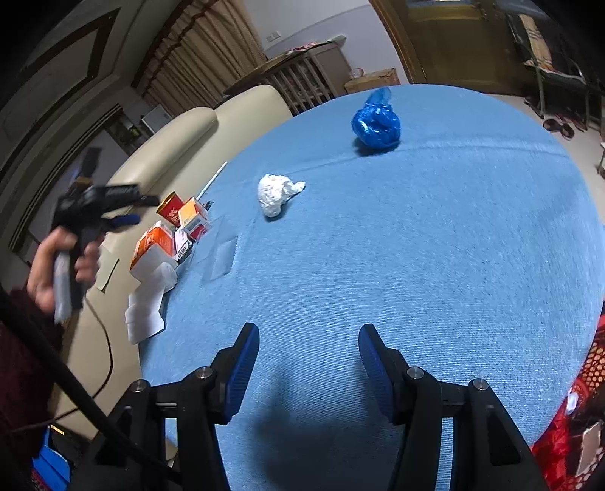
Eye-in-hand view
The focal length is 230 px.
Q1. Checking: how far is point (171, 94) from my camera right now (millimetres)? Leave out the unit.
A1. 2599

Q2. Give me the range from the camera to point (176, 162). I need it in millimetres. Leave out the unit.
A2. 576

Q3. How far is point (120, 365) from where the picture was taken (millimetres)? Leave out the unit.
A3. 491

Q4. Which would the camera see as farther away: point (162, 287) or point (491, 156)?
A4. point (162, 287)

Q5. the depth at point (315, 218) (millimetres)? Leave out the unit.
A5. 275

